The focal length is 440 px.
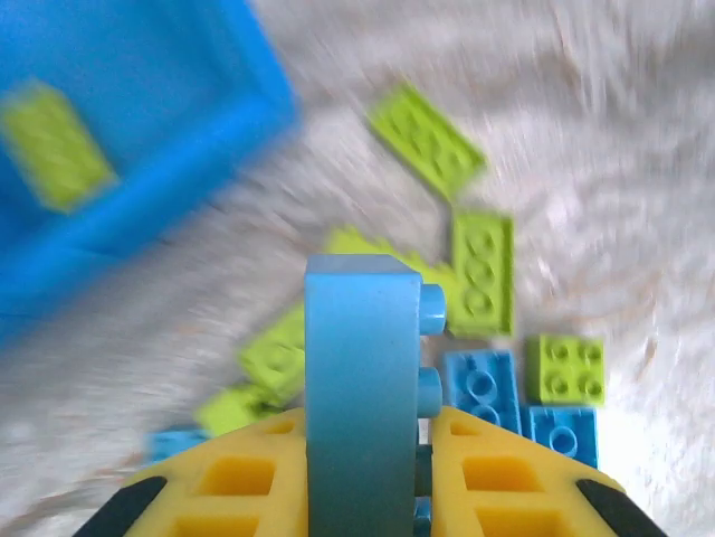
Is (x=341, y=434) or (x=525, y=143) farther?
(x=525, y=143)

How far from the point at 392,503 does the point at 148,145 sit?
0.231 metres

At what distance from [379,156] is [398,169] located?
1.3 centimetres

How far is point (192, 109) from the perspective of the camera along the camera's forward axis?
24.3 cm

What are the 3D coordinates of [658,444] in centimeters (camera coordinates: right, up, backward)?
(15.3, -9.1, -22.5)

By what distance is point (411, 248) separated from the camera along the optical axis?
0.237 m

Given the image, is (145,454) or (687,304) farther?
(687,304)

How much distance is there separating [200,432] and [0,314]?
0.096 metres

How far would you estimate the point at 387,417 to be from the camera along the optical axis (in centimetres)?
7.4

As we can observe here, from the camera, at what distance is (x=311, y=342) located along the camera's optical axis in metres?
0.072

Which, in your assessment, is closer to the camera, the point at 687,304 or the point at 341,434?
the point at 341,434

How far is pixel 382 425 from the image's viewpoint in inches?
2.92

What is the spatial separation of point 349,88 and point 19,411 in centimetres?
24.2

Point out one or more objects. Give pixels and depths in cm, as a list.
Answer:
- light blue brick (364,369): 7.3 cm

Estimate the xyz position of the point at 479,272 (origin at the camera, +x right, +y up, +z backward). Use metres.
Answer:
(0.061, -0.002, -0.227)

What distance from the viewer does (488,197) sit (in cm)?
24.4

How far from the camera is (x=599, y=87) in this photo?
25.7cm

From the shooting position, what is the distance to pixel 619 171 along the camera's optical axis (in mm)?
249
